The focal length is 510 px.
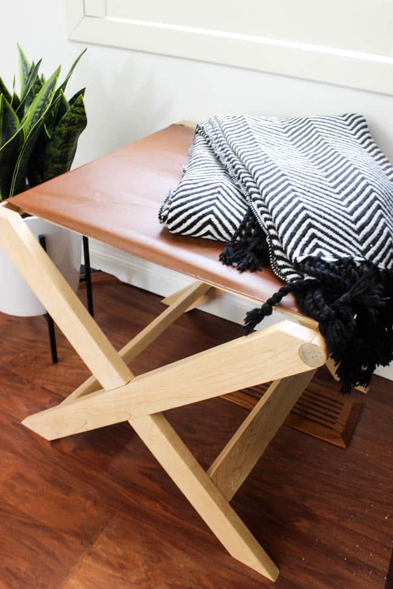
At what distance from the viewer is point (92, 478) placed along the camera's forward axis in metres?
1.05

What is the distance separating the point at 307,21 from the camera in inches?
42.3

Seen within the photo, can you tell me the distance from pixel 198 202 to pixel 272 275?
0.17 meters

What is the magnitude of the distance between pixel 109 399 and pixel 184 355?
0.47 metres

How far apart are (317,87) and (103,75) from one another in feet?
1.93

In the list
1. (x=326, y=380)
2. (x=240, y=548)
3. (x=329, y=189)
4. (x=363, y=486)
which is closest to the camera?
(x=329, y=189)

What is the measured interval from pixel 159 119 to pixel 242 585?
1096 millimetres

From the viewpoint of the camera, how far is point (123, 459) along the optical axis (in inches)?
43.1

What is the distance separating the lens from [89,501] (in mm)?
1006

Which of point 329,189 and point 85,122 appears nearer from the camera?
point 329,189

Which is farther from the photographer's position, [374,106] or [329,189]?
[374,106]

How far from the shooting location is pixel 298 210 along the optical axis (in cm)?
71

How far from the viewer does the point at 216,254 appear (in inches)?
30.3

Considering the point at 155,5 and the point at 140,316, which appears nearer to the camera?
the point at 155,5

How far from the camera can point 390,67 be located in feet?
3.36

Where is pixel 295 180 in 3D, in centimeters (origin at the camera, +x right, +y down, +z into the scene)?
(15, -17, 77)

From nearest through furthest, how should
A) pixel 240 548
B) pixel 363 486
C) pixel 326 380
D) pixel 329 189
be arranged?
pixel 329 189 < pixel 240 548 < pixel 363 486 < pixel 326 380

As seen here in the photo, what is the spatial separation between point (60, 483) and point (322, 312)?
27.8 inches

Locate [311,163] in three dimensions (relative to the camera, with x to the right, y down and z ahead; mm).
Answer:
(190, -218, 841)

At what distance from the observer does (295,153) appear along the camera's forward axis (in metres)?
0.87

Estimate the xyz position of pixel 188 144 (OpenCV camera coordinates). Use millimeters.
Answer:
(-19, -341, 1147)

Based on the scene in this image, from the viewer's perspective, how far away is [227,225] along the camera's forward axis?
77 cm

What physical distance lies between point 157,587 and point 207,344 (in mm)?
668
